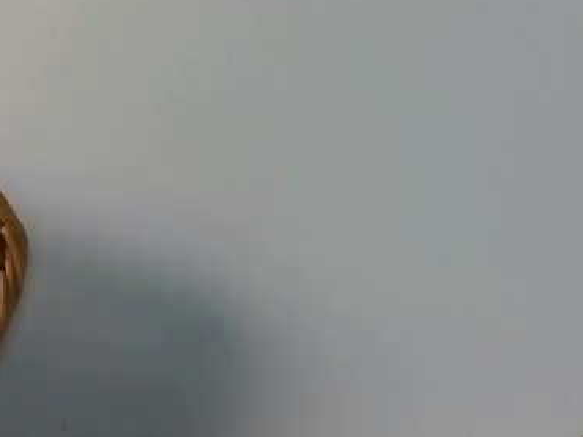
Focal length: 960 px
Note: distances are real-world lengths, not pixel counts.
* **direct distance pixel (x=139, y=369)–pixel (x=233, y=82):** 14.6 cm
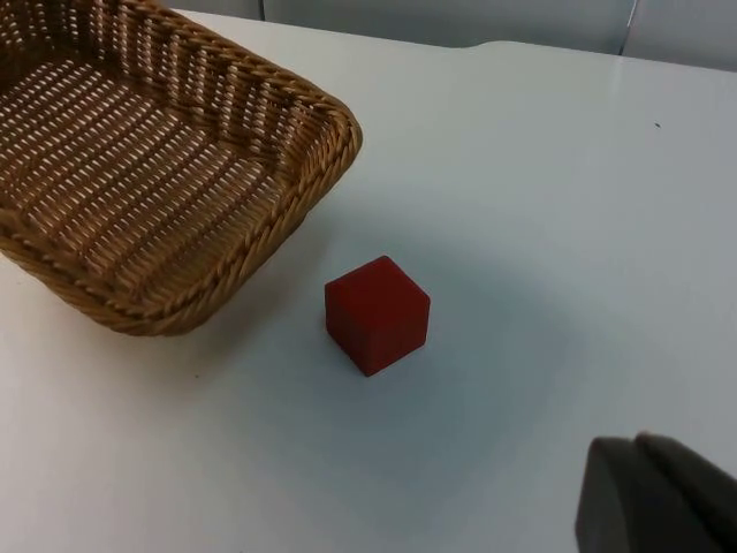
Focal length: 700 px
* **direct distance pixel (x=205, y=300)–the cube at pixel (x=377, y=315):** 10.7 cm
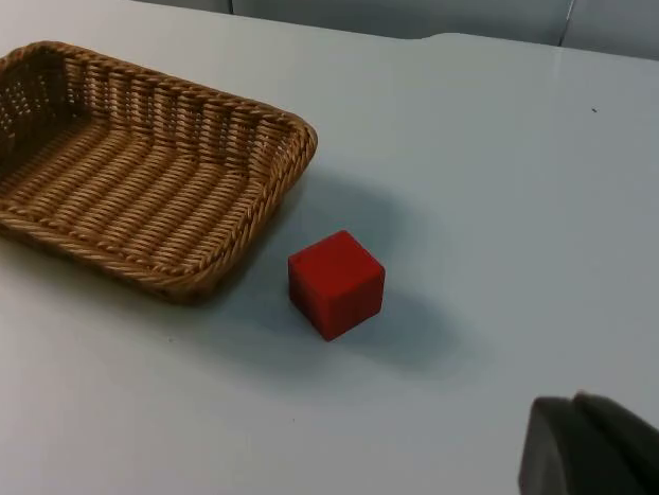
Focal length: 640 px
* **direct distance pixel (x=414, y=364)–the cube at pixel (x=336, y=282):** 8.2 cm
